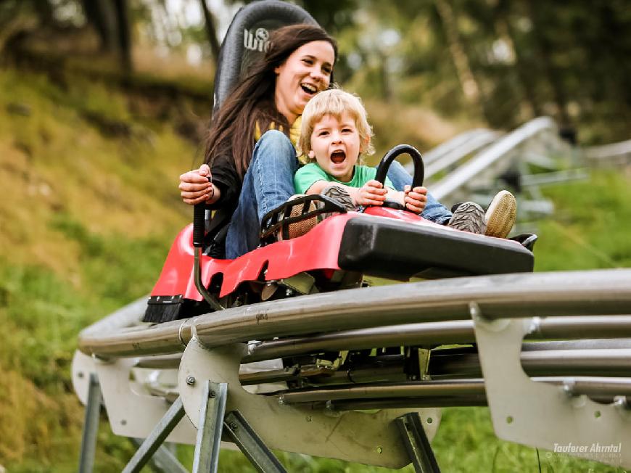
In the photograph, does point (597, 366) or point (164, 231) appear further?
point (164, 231)

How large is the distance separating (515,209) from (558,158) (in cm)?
888

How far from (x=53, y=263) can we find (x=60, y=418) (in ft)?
7.45

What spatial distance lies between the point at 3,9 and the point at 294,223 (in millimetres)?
12448

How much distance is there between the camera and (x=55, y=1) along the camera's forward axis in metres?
15.6

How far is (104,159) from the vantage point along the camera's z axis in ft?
31.3

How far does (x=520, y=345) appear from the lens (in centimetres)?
184

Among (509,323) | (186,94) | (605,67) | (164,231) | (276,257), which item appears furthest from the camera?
(605,67)

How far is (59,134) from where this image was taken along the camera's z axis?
374 inches

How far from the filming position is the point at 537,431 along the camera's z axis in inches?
72.6

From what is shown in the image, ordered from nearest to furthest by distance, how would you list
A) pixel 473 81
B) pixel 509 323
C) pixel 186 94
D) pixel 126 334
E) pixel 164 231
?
pixel 509 323 → pixel 126 334 → pixel 164 231 → pixel 186 94 → pixel 473 81

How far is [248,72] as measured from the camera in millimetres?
3453

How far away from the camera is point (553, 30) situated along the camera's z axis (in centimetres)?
1817

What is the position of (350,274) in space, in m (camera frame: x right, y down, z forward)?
(0.09, 0.10, 2.32)

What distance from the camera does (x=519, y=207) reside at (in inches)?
327

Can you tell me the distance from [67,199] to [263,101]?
5.34 m

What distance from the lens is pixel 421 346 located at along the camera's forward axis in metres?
2.35

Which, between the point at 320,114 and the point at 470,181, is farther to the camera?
the point at 470,181

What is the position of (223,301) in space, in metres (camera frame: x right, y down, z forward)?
(-0.29, 0.20, 2.77)

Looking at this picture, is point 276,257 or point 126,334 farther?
point 126,334

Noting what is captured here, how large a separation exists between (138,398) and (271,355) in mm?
1269

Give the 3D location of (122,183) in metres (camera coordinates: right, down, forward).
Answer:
(-2.02, -0.56, 9.23)

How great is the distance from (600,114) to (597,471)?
15587 millimetres
